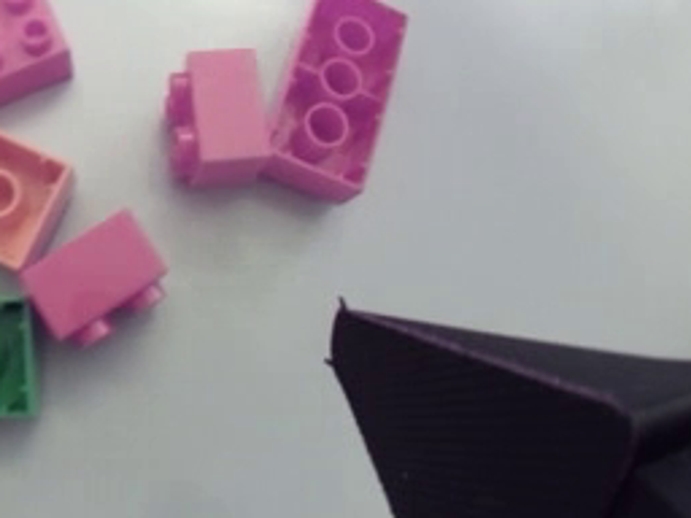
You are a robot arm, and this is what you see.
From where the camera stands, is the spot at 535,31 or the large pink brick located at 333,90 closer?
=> large pink brick located at 333,90
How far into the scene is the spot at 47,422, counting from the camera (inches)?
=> 6.1
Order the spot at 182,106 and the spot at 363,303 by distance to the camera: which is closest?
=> spot at 182,106
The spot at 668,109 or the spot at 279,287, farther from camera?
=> spot at 668,109
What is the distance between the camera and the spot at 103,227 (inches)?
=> 5.4
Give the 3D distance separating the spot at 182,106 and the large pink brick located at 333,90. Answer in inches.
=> 1.9
